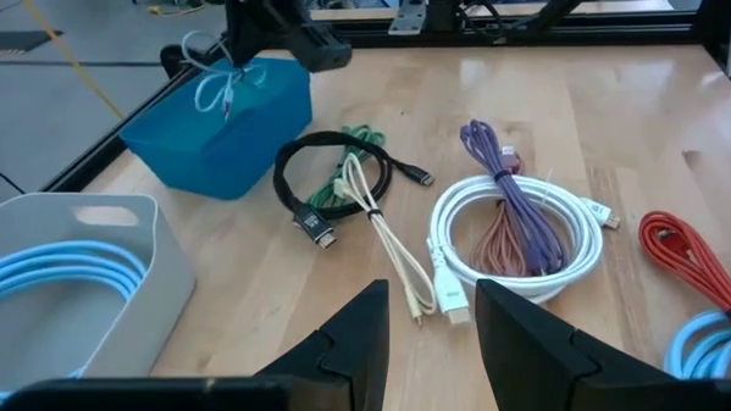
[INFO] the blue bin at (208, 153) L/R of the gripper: left
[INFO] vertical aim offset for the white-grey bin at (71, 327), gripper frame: down by 12cm
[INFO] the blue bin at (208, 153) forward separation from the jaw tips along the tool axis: 25cm
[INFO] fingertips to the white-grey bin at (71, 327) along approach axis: 16cm
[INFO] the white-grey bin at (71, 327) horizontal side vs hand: left
